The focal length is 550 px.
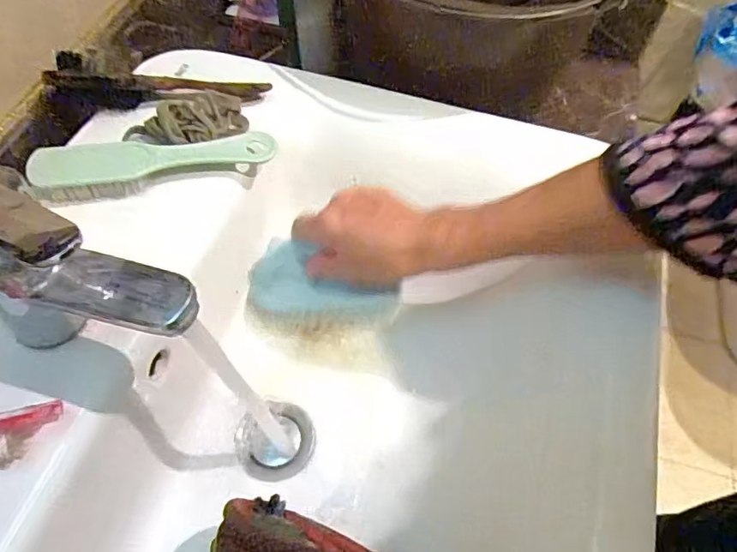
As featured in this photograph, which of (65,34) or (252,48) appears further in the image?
(252,48)

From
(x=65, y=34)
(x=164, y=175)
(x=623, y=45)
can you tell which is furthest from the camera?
(x=623, y=45)

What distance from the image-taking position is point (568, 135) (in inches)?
16.74

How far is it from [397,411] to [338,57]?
0.342 m

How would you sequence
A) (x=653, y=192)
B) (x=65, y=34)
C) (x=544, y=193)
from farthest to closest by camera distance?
(x=65, y=34)
(x=544, y=193)
(x=653, y=192)

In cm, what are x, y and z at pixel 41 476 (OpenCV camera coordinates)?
(-18.4, 11.2, 30.8)

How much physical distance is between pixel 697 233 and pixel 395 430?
23.5 centimetres

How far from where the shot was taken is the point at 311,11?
481 mm

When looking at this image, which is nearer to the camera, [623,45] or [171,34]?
[171,34]

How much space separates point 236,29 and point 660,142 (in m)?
0.450

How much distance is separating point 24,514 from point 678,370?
3.614ft

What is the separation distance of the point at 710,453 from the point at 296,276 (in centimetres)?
94.9

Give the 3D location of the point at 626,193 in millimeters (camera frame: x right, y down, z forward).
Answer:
(140, -45, 297)

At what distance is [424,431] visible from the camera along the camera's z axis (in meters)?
0.392

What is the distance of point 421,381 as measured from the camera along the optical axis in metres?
0.413

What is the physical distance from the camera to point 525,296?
1.309 feet

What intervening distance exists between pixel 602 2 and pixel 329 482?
0.387m

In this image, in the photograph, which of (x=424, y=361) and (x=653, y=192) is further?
(x=424, y=361)

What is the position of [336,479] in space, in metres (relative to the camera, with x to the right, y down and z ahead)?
(-0.023, 0.147, 0.396)

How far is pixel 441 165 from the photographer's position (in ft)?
1.461

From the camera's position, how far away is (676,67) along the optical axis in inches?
23.06

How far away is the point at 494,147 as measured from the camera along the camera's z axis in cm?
43.7

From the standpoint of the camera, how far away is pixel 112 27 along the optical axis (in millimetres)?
444
